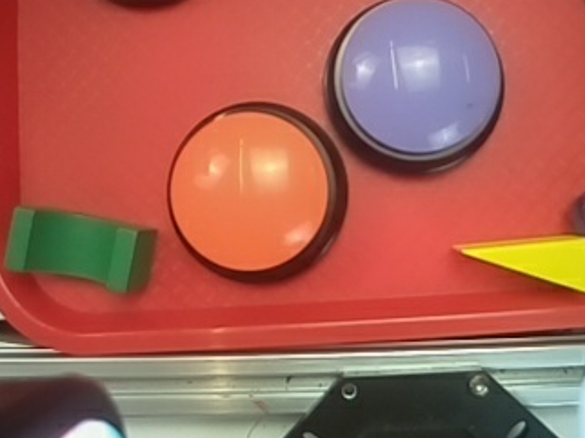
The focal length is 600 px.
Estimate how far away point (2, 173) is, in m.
0.29
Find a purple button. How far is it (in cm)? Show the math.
Pixel: (415, 86)
Edge pixels: (329, 82), (502, 82)
Span in the image = 502 − 329 = 173 px
Actual span ≈ 8.0 cm
Depth = focal length × actual span ÷ span in the image = 600 × 8.0 ÷ 173 = 27.7 cm
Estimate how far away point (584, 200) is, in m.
0.28
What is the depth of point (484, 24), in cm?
30.5
